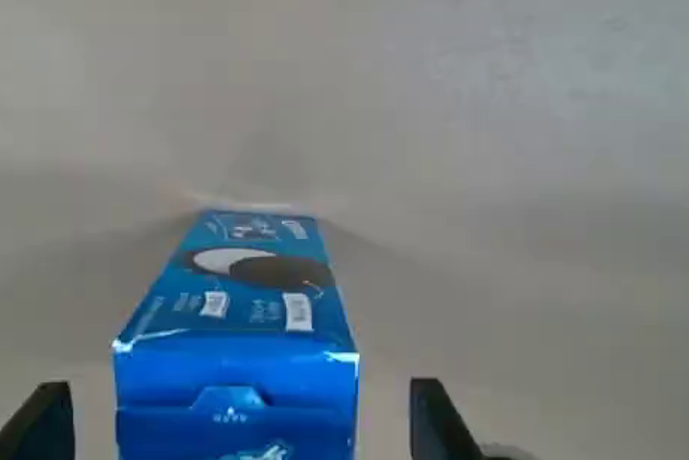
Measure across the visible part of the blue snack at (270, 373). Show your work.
Real span: about 6.0 cm
Endpoints: (114, 373), (358, 373)
Span in pixels = 358 - 114 = 244 px
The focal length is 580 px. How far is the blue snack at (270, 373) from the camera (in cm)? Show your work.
Distance from the camera = focal length * real span / span in pixels = 580 * 6.0 / 244 = 14.3 cm
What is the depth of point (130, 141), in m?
0.307
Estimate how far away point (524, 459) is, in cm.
32.6
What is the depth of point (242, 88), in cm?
30.5
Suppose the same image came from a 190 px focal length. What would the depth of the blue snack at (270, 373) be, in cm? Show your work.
Distance from the camera = focal length * real span / span in pixels = 190 * 6.0 / 244 = 4.7 cm
